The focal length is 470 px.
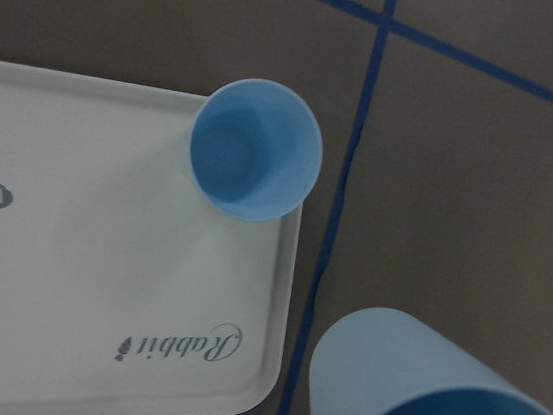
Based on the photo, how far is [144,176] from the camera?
31.9 centimetres

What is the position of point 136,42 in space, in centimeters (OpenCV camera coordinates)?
(-9.2, -10.9, 31.2)

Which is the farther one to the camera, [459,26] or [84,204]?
[459,26]

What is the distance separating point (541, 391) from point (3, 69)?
0.53m

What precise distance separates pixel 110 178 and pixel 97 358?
4.79 inches

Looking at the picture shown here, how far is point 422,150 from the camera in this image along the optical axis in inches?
15.44

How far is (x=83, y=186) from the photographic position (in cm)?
30.7

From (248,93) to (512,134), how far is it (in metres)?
0.27

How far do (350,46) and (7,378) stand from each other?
0.33 m

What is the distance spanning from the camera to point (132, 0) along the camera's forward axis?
309 mm

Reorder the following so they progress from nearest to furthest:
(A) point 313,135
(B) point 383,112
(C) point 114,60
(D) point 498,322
(A) point 313,135, (C) point 114,60, (B) point 383,112, (D) point 498,322

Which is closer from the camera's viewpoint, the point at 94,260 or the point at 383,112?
the point at 94,260

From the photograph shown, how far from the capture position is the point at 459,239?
41.2 cm

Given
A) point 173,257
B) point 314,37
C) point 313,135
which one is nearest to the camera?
point 313,135

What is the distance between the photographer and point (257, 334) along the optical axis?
356 mm

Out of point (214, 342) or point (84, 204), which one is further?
point (214, 342)

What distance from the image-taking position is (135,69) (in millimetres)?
313

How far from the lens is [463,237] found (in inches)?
16.29

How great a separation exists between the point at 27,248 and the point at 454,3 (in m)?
0.38

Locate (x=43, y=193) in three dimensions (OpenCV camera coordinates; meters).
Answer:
(-0.147, -0.009, 0.300)

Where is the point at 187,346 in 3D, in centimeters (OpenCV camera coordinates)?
(-6.4, 10.0, 34.0)

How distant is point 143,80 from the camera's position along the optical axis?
0.32 metres

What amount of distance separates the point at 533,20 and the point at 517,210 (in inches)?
6.77
